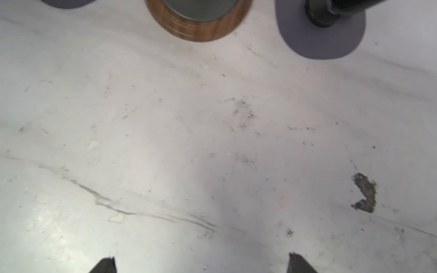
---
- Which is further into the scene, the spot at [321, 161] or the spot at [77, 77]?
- Farther: the spot at [321, 161]
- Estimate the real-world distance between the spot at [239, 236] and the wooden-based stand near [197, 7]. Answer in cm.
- That's roughly 17.3 cm.
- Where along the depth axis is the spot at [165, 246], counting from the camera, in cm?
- The camera is 17.6 cm from the spot at [165, 246].
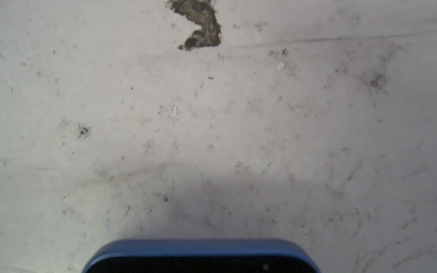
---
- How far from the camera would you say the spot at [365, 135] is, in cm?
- The spot at [365, 135] sits about 11.1 cm away.
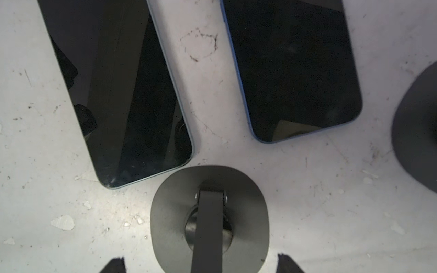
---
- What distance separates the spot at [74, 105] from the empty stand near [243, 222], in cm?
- Straight line: 14.0 cm.
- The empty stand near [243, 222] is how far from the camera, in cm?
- It's about 16.2 cm away.
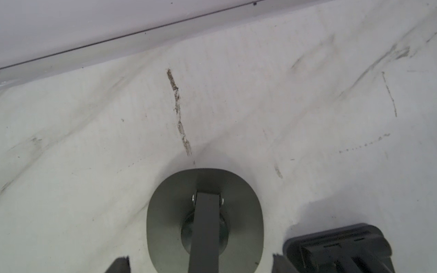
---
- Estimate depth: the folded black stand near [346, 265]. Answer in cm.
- It's about 14.5 cm away.
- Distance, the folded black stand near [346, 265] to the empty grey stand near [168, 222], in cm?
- 11.3 cm
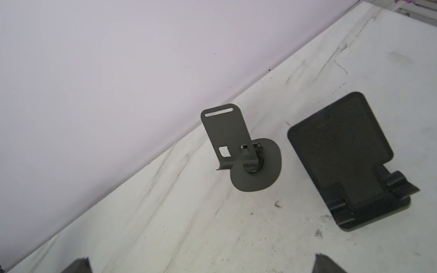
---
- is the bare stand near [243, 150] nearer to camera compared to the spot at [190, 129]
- yes
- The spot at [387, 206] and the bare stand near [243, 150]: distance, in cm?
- Around 15.6 cm, point to point.
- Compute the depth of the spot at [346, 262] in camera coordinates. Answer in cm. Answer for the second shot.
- 10.3 cm from the camera.
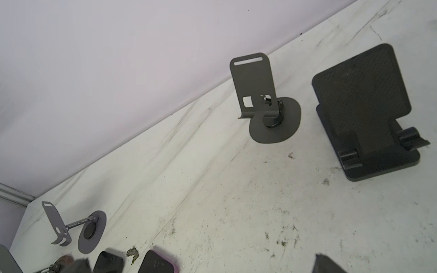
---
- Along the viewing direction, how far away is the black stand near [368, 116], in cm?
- 24.0 cm or so.
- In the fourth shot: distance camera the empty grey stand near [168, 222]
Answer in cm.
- Looks like 16.3 cm.
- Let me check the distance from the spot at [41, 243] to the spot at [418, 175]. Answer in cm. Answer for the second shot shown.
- Straight line: 16.7 cm.
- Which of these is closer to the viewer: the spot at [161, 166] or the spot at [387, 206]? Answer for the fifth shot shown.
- Should be the spot at [387, 206].
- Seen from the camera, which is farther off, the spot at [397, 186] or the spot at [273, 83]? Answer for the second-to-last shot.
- The spot at [273, 83] is deeper.
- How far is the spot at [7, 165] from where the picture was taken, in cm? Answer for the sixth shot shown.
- 63.8 cm, roughly.
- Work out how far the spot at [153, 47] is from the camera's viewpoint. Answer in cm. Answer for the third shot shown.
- The camera is 15.0 cm from the spot at [153, 47].
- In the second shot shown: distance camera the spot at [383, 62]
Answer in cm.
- I'd estimate 11.6 cm.
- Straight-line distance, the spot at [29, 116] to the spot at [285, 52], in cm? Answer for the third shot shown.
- Straight line: 18.4 cm.
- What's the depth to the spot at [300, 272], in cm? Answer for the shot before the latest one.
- About 26.0 cm.
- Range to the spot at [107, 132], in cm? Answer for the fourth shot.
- Maybe 18.0 cm.
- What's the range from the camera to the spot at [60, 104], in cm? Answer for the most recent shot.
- About 51.9 cm.
